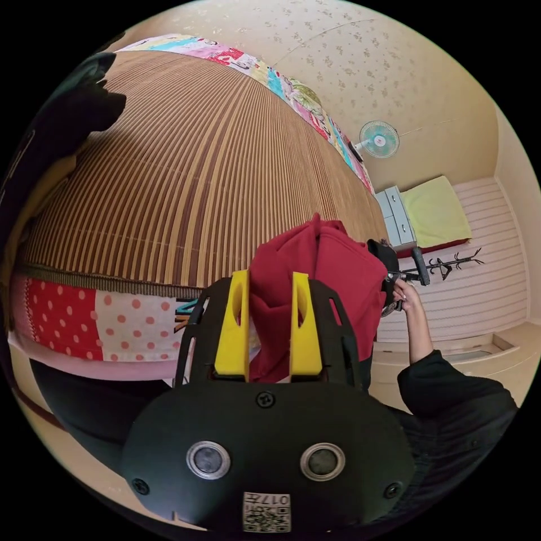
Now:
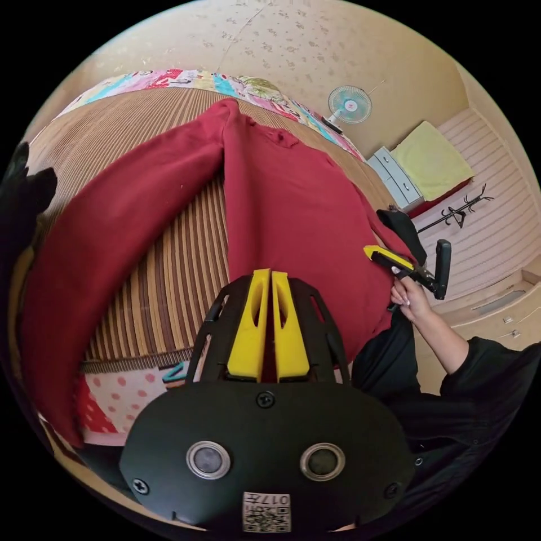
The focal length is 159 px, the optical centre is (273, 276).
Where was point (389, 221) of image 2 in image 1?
[376, 251]
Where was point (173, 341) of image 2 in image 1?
[196, 279]
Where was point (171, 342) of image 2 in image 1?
[194, 280]
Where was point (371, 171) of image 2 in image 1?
[376, 204]
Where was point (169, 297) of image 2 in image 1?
[202, 245]
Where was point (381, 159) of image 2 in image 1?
[390, 196]
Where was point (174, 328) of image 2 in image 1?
[200, 270]
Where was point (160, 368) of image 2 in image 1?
[177, 300]
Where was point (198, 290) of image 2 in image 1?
[224, 248]
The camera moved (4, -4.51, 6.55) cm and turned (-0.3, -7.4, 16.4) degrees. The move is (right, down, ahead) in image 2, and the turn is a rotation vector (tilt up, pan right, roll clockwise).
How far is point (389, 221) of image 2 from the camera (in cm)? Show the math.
Same point in image 1: (376, 251)
Lens distortion: too large to triangulate
Estimated depth ≈ 64.6 cm
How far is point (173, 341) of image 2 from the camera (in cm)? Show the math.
Same point in image 1: (196, 279)
Lens distortion: too large to triangulate
Estimated depth ≈ 15.4 cm
